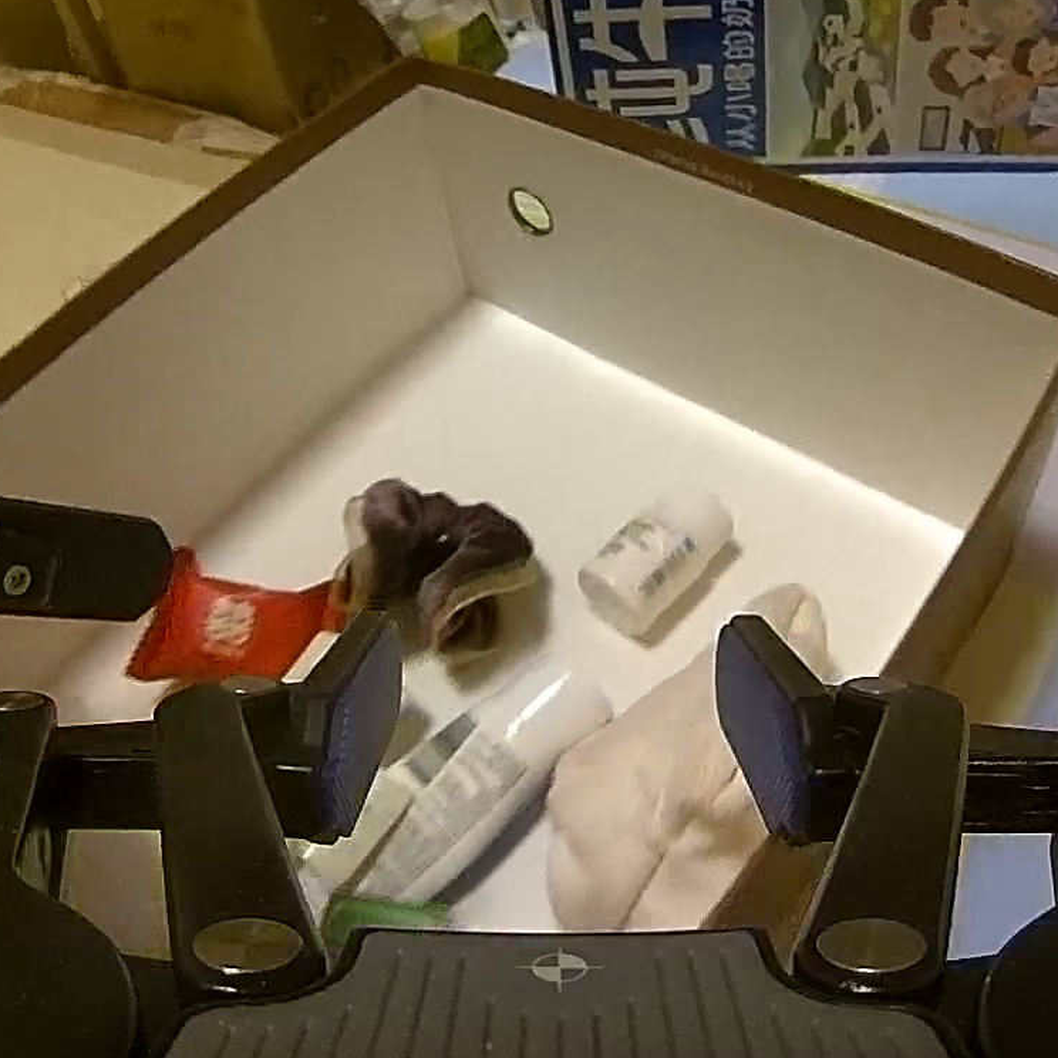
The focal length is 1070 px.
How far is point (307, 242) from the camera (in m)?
0.360
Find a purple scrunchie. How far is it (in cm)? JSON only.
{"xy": [440, 546], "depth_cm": 32.5}
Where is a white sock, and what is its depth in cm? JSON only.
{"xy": [653, 819], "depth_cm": 23.2}
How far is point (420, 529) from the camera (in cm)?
32.3
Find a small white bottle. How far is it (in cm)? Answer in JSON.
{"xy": [653, 559], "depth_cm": 31.8}
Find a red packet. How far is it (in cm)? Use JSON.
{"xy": [228, 622], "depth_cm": 31.8}
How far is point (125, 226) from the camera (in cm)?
103.2
